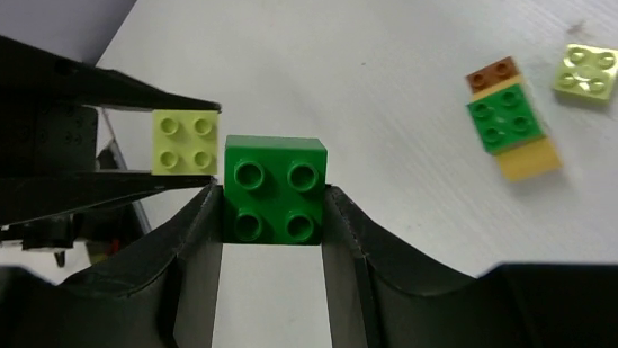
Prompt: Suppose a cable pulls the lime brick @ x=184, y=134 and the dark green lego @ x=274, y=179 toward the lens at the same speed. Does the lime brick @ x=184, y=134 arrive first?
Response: no

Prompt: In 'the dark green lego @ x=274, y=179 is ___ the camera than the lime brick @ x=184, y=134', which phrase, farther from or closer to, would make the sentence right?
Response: closer to

